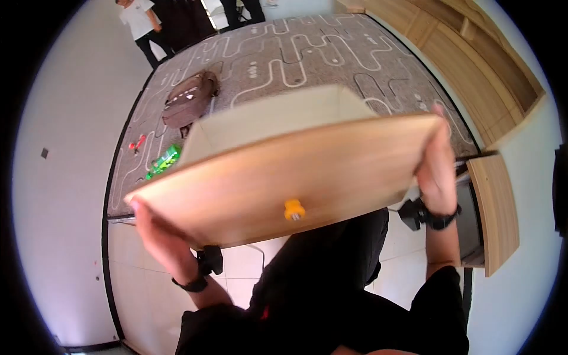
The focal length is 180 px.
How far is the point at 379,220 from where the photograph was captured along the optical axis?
0.520m

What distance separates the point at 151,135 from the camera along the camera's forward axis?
0.751 metres

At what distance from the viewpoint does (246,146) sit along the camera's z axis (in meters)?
0.149

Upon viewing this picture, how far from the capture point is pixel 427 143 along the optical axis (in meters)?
0.176

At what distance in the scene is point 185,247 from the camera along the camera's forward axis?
0.228 metres

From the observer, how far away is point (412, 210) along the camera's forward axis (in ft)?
0.822

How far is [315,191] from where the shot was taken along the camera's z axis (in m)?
0.221
